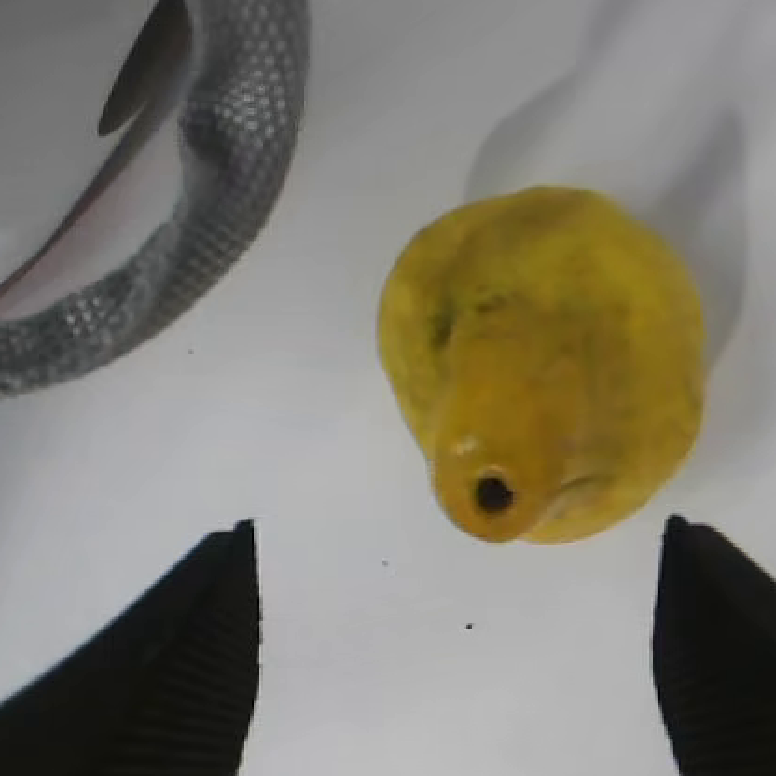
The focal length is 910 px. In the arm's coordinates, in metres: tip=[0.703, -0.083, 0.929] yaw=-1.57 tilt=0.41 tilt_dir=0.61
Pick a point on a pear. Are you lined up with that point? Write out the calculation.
Pear: pixel (545, 360)
Going straight down, the gripper lands at: (489, 536)
Offset right in the picture ≈ 0.007 m
Offset up in the picture ≈ 0.027 m
Picture right, in the arm's axes = (cos(yaw), sin(yaw)) = (cos(-1.57), sin(-1.57)) = (0.001, -1.000)
Picture up, in the arm's axes = (-sin(yaw), cos(yaw)) = (1.000, 0.001)
Move = offset right × picture right + offset up × picture up = 0.007 × (0.001, -1.000) + 0.027 × (1.000, 0.001) = (0.027, -0.007) m
Goal = tip + move = (0.703, -0.083) + (0.027, -0.007) = (0.730, -0.090) m
Distance to move = √(0.027² + (-0.007)²) = 0.028 m
Lined up (within 0.02 m)? 0.028 ≥ 0.02, so no
